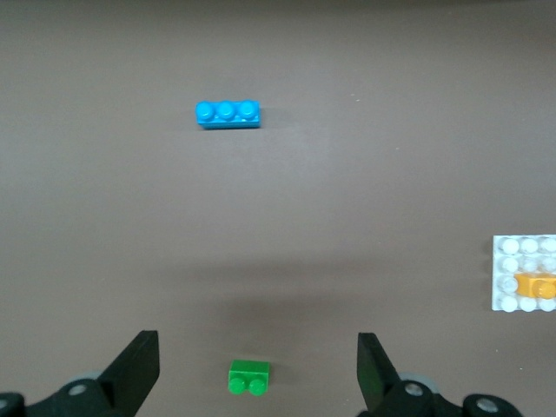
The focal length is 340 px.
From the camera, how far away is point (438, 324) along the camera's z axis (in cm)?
56.9

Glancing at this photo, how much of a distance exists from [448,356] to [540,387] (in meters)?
0.170

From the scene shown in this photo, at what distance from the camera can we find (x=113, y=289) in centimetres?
55.8

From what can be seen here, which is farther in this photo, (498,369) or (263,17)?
(498,369)

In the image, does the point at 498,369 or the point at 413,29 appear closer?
the point at 413,29

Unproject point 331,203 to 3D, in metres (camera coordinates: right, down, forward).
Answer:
(0.083, -0.014, 0.554)

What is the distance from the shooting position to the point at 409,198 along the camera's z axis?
55.5 cm

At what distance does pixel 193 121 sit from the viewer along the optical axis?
0.545 m

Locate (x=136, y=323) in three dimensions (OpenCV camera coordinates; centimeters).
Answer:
(-24.2, 18.7, 56.2)

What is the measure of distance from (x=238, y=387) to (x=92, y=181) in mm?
404

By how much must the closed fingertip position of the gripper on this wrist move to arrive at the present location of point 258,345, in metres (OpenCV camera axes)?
(-0.027, 0.162, 0.402)

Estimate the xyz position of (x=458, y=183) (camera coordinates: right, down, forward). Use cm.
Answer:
(29.4, -4.7, 55.5)

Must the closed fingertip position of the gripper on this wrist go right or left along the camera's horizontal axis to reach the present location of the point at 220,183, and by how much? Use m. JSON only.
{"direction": "left", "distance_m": 0.088}

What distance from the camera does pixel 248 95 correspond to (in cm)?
54.3

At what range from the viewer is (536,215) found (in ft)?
1.840

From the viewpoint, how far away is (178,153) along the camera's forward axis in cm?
54.8

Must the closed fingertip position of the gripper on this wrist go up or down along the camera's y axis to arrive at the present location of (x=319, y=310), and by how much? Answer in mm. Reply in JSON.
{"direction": "down", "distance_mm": 103}

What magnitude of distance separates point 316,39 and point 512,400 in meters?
0.696

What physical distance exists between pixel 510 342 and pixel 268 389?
42.2 centimetres

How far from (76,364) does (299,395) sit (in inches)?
15.03

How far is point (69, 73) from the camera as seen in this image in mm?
538

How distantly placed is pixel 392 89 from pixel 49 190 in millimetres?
585

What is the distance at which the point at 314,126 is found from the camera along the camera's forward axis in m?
0.547

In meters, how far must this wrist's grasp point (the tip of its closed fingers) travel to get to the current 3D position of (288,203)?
0.398

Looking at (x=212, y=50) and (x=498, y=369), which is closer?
(x=212, y=50)
